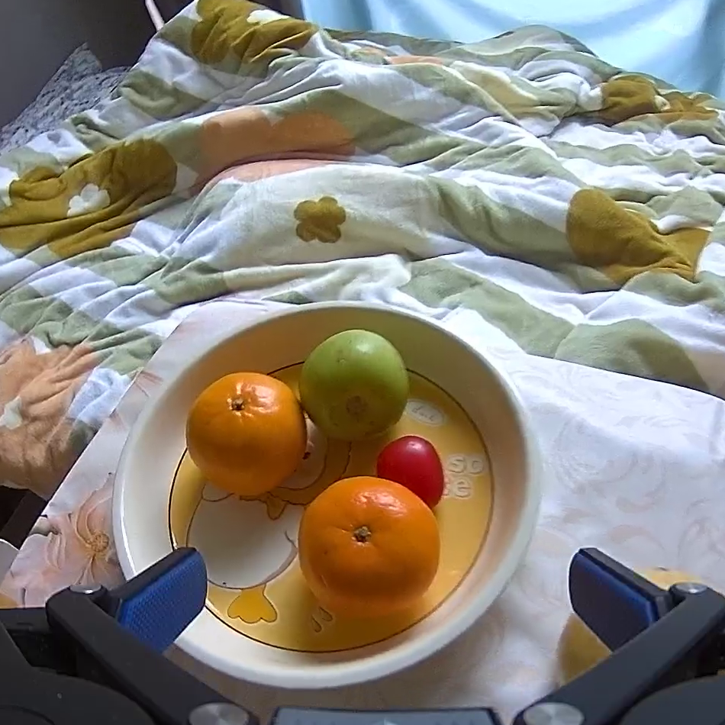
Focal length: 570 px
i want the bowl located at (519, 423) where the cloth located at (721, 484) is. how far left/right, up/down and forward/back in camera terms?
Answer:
Right: 11.1 cm, down: 3.1 cm, forward: 0.3 cm
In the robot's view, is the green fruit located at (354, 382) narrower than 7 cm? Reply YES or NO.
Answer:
YES
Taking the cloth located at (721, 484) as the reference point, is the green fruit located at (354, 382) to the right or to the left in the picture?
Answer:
Left
